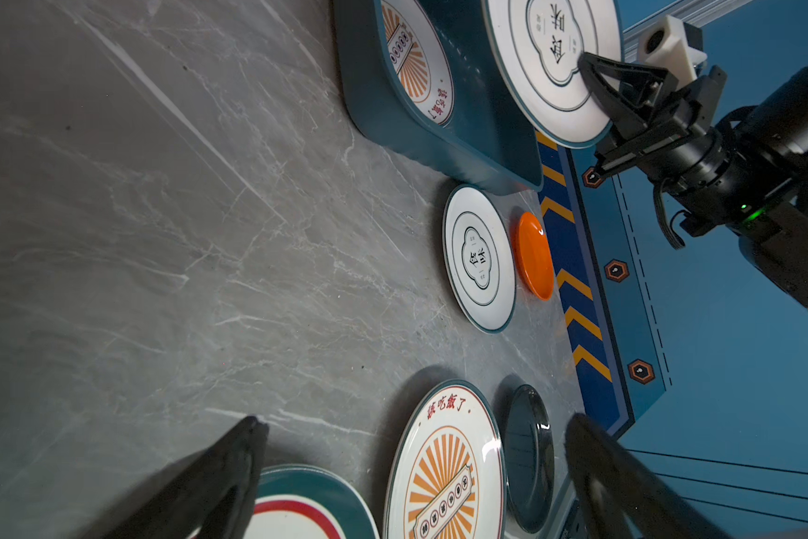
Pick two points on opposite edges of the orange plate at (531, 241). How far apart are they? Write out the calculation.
Real size ≈ 14.8 cm
Edges: (524, 213), (542, 299)
Apparent size = √((542 − 524)² + (299 − 213)²) = 88 px
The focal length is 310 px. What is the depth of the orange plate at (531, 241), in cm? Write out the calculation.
Depth = focal length × real size ÷ apparent size = 310 × 14.8 ÷ 88 = 52.1 cm
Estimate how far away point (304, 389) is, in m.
0.209
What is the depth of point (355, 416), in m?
0.234
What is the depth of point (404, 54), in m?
0.354
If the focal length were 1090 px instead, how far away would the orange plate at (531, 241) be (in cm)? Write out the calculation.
Depth = focal length × real size ÷ apparent size = 1090 × 14.8 ÷ 88 = 183.3 cm
